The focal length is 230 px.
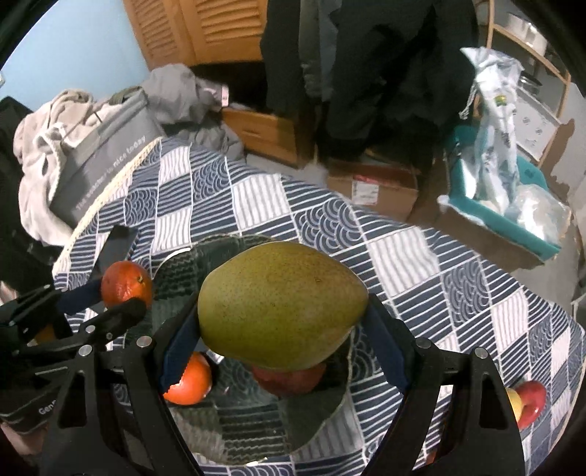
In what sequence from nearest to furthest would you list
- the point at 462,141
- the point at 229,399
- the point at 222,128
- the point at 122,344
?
the point at 229,399
the point at 122,344
the point at 462,141
the point at 222,128

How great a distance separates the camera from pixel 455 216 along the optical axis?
0.344 m

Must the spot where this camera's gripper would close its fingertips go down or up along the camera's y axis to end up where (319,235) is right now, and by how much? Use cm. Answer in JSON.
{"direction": "up", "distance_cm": 3.8}

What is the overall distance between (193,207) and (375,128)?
0.435 m

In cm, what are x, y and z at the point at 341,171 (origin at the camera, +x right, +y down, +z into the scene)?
(17.9, -20.2, 66.4)

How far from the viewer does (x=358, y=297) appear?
94mm

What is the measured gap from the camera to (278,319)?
3.22 inches

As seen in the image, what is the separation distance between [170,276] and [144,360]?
24.7cm

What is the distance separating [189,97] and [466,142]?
77.8cm

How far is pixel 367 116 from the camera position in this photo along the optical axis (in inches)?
15.58

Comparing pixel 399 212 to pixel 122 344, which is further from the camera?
pixel 399 212

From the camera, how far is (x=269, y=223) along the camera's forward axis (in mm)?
292

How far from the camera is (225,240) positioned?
29.1cm

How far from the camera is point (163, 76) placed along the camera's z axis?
520 millimetres

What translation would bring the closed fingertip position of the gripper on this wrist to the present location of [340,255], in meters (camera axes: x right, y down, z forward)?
(0.064, -0.015, 0.124)

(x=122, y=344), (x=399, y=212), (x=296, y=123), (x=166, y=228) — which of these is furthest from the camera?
(x=296, y=123)

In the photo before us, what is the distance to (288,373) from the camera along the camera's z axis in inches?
6.10

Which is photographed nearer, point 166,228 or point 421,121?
point 166,228

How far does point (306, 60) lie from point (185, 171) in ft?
1.119

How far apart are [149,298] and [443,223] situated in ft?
1.616

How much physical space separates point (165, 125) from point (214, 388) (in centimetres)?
74.0

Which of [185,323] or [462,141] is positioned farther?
[462,141]

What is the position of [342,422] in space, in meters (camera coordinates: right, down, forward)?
(0.056, 0.177, 0.155)

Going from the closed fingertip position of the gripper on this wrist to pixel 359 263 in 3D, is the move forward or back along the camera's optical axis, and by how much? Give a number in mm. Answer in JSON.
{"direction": "forward", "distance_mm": 115}

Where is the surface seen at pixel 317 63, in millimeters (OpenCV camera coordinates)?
(70, -359, 362)

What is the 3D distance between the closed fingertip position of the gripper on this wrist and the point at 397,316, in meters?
0.146

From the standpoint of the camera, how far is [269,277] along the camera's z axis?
0.292ft
